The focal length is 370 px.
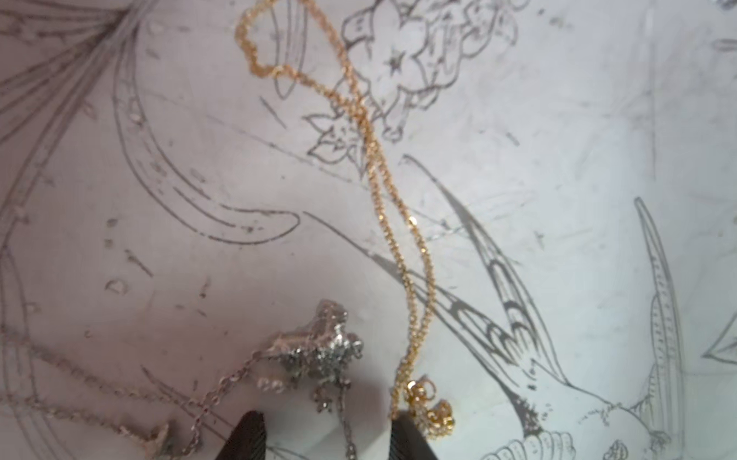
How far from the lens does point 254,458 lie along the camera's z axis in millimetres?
83

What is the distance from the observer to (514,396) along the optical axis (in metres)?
0.112

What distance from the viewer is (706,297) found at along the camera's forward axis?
0.118 m

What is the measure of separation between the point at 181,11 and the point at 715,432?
0.192 metres

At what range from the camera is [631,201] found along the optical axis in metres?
0.103

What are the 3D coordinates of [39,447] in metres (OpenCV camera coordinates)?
(-0.082, 0.051, 0.084)

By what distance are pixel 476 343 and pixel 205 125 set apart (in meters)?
0.086

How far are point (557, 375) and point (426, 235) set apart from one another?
0.196 ft

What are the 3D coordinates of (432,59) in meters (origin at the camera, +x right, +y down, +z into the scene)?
(0.014, -0.035, 0.082)

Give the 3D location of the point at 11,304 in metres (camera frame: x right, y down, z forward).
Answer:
(-0.079, 0.016, 0.074)

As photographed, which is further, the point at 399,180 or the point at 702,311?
the point at 702,311

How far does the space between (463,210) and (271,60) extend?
5.5 cm

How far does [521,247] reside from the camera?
0.100 meters

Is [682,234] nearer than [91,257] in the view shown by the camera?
No

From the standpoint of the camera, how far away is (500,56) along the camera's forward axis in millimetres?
86

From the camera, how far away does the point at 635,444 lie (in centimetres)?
12.8

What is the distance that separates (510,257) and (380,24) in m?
0.062

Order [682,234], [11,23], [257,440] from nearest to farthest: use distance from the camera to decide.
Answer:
[11,23]
[257,440]
[682,234]

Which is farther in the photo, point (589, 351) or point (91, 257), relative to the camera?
point (589, 351)

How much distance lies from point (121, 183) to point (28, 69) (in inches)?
1.00

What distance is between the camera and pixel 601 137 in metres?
0.097

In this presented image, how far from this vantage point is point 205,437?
93mm

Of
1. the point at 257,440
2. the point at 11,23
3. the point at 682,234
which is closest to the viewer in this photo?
the point at 11,23
